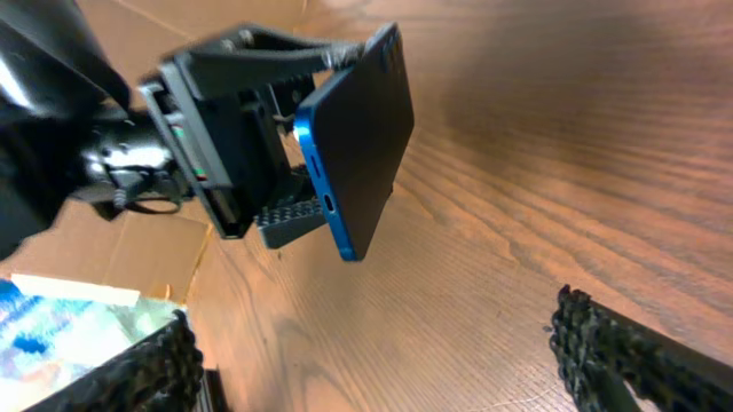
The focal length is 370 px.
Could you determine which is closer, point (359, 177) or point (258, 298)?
point (359, 177)

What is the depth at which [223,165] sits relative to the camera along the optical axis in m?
0.187

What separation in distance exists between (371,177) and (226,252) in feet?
2.185

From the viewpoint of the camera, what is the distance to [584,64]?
0.818 feet

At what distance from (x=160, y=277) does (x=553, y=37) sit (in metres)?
0.938

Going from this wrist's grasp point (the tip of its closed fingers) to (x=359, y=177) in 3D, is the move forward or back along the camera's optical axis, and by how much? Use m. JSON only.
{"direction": "forward", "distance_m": 0.072}

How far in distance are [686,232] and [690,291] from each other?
28 millimetres

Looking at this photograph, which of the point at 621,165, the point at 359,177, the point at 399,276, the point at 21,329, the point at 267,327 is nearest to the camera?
the point at 359,177

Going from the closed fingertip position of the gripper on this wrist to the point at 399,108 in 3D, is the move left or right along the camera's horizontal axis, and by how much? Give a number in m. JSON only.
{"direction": "right", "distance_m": 0.022}

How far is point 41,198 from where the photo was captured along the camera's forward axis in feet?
0.665

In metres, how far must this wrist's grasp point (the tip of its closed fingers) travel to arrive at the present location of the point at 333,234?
0.066

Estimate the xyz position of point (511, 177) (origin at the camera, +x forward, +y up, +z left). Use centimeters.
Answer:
(27.1, 1.9, -10.8)

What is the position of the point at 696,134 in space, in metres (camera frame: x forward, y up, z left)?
(0.188, 0.036, -0.170)

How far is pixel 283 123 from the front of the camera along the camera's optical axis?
27.0 centimetres

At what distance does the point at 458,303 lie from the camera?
27.5cm

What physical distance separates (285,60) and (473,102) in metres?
0.210

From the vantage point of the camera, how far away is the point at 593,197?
0.219m

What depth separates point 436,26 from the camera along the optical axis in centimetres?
40.5

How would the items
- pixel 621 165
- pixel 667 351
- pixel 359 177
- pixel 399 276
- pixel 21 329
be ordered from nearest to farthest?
1. pixel 667 351
2. pixel 359 177
3. pixel 621 165
4. pixel 399 276
5. pixel 21 329

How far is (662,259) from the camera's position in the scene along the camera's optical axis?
0.184 metres

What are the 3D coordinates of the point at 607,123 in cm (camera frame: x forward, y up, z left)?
(22.5, 5.0, -14.9)

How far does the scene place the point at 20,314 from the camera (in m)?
0.802

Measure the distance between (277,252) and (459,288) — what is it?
349 mm

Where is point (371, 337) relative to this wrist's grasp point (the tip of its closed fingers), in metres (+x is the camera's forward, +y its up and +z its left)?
(0.245, -0.087, -0.008)

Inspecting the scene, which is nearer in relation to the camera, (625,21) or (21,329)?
(625,21)

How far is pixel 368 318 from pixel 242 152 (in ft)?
0.697
